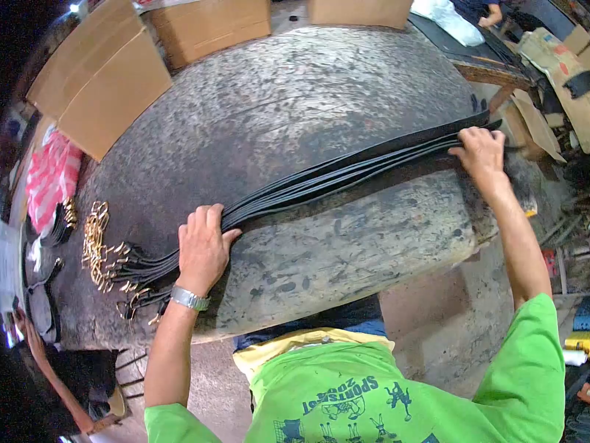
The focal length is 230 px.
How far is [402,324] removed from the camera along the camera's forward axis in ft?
3.266

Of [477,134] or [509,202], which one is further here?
[477,134]

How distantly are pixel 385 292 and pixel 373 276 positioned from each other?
0.810 meters

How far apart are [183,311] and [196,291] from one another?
3.8cm

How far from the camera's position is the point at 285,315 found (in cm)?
36.3

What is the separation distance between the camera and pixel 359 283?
14.00 inches

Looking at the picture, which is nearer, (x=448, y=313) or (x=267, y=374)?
(x=267, y=374)

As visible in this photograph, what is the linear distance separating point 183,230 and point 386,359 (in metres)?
0.473

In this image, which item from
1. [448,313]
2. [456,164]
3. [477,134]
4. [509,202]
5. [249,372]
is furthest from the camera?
[448,313]

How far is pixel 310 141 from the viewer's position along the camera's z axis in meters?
0.432

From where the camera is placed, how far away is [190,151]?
1.482 ft

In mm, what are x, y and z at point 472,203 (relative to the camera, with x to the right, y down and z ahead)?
(360, -40, 362)

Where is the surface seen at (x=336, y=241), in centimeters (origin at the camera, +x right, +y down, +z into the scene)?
(6.9, 3.4, 37.9)

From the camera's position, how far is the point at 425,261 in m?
0.351

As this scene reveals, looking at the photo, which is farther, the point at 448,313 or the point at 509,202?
the point at 448,313

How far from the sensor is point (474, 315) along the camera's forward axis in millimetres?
922

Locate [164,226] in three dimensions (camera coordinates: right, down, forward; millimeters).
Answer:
(-272, 8, 411)

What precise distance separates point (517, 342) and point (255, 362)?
0.487 m

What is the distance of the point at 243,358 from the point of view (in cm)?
43.4

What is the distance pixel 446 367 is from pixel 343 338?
103.7cm

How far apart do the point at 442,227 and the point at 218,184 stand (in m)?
0.441

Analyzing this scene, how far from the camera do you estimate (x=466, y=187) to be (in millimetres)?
372

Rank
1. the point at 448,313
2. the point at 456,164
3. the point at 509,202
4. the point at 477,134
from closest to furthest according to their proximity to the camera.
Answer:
the point at 509,202 < the point at 477,134 < the point at 456,164 < the point at 448,313
